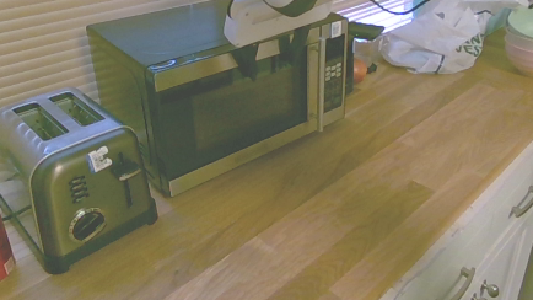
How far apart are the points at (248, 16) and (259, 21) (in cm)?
2.8
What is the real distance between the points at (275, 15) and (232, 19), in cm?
7.3
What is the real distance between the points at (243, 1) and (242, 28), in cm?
4.2
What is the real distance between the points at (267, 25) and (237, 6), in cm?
6.6
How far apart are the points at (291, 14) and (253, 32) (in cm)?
17.2
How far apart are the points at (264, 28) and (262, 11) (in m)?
0.038
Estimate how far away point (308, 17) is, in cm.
82.3
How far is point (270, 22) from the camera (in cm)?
77.2
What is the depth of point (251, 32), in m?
0.758
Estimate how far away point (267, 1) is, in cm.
60.6
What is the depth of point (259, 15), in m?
0.748
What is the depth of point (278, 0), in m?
0.590
